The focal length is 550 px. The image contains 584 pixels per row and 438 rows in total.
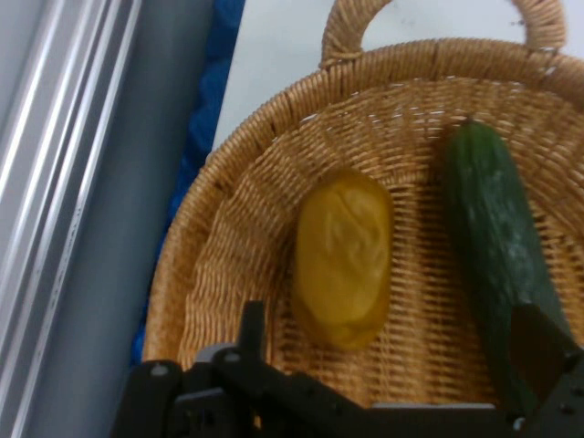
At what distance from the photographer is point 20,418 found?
44.5cm

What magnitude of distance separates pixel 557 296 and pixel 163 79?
1.884 feet

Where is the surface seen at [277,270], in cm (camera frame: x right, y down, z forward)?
(-0.8, 3.0, 31.2)

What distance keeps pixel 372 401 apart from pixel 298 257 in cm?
9.0

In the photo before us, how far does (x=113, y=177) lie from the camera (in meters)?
0.620

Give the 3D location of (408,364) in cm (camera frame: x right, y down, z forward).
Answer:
(6.1, 7.7, 29.3)

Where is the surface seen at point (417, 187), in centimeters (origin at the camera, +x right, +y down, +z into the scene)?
(7.1, -1.8, 31.6)

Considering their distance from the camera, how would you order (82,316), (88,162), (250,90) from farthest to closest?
(82,316) > (88,162) > (250,90)

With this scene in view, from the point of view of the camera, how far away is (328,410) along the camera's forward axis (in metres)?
0.106

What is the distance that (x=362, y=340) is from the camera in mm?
268

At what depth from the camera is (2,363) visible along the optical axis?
43.3 cm

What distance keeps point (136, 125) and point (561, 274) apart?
0.508m

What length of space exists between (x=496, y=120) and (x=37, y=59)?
1.210 feet

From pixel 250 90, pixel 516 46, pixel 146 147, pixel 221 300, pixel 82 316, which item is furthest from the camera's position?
pixel 146 147

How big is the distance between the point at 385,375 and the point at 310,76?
0.160 m

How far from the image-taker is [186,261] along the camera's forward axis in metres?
0.271

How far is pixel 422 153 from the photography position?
0.313 metres

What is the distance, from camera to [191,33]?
0.766 m

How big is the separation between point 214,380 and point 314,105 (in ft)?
0.606

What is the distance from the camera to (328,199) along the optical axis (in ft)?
0.882

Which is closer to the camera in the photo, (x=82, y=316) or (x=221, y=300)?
(x=221, y=300)

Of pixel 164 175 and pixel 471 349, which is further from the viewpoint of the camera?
pixel 164 175
